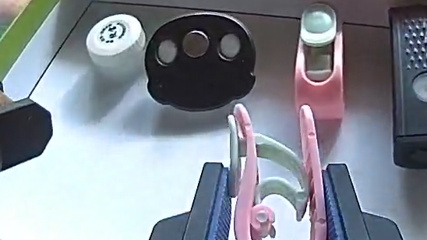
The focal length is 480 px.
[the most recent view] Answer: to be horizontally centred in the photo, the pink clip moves left.
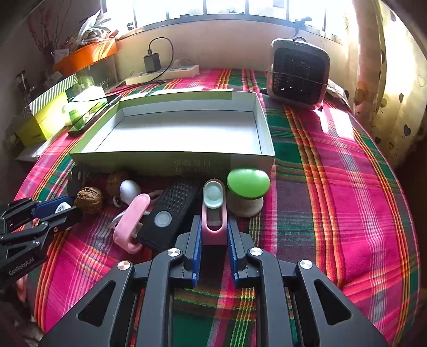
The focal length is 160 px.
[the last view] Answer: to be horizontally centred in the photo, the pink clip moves right.
